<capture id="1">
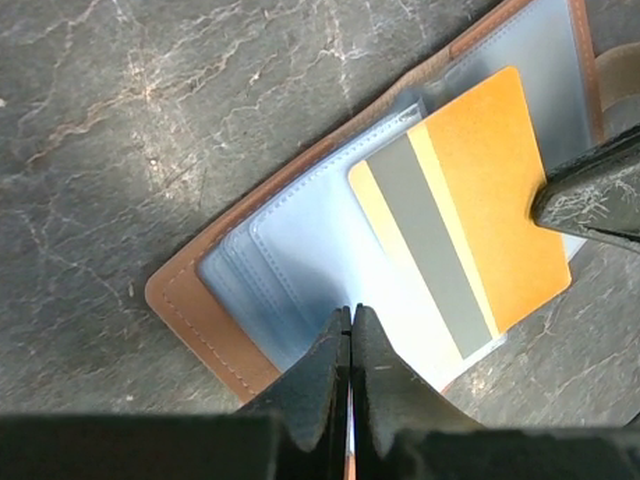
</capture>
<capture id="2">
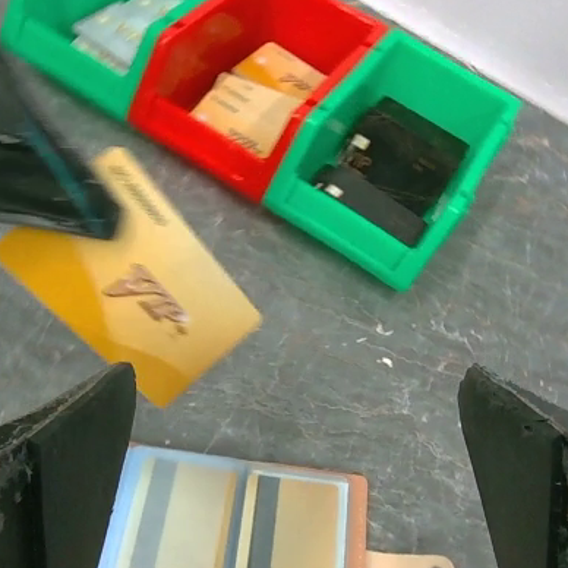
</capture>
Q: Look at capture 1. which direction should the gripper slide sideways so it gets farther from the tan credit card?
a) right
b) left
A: b
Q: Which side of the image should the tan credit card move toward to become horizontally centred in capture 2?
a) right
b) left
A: a
